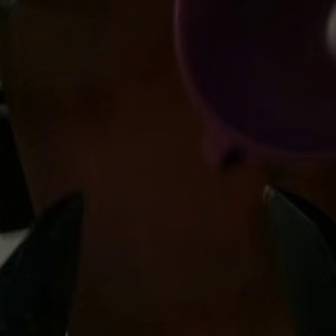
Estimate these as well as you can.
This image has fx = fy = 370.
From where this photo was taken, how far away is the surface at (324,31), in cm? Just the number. 16.3
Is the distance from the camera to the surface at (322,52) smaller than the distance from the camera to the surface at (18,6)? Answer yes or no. Yes
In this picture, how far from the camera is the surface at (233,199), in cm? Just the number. 20.7
